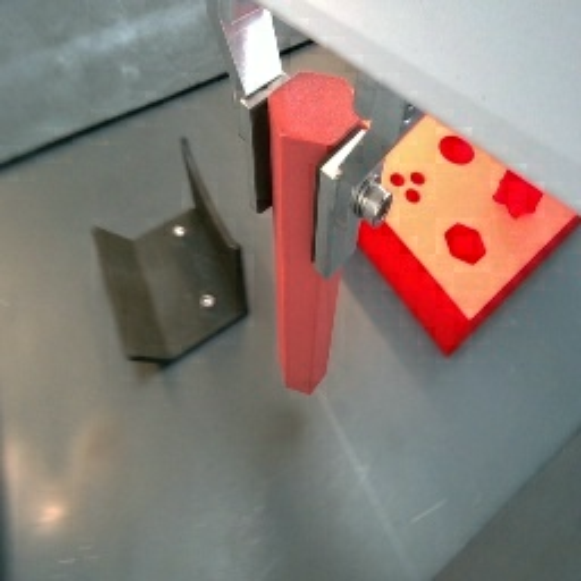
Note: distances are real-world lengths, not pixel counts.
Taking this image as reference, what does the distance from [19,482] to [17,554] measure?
0.039 m

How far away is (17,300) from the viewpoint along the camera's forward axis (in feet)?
1.131

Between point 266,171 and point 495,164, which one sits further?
point 495,164

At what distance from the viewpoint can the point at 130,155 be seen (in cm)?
43.6

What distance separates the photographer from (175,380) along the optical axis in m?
0.307

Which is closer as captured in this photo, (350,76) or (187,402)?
(187,402)

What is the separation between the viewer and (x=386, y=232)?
1.058 ft

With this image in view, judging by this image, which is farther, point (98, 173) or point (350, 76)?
point (350, 76)

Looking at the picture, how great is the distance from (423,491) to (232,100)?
1.363 ft

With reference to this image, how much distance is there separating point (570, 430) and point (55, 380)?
43.5 centimetres

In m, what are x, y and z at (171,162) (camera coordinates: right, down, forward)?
(-0.137, -0.117, 0.430)

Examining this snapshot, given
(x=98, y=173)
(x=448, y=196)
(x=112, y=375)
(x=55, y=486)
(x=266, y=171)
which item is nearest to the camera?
(x=266, y=171)

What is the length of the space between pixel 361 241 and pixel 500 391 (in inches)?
6.26

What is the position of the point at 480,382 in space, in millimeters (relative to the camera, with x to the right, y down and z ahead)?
(169, 60, 304)

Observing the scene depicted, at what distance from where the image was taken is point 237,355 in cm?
31.7

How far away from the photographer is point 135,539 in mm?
255

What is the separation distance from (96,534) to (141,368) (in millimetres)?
100

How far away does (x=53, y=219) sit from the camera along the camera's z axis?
391 millimetres

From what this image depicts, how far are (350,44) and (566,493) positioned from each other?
0.941 feet

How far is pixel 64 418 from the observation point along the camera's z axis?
293 millimetres

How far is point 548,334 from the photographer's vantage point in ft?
1.060

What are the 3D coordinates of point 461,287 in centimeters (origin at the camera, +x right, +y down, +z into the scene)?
(14.5, -0.2, 28.7)

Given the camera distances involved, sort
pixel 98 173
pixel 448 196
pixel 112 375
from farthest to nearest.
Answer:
pixel 98 173
pixel 448 196
pixel 112 375
